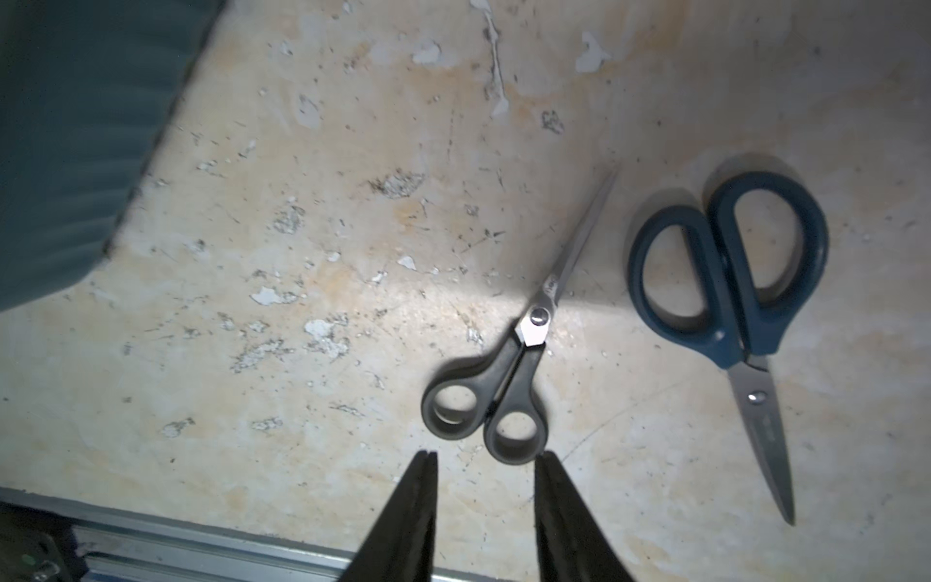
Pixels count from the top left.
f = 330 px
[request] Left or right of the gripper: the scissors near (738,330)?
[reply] Right.
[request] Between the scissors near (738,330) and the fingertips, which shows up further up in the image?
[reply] The scissors near (738,330).
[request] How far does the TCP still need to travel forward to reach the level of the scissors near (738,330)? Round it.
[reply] 5 cm.
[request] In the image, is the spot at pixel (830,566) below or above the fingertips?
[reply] Below.
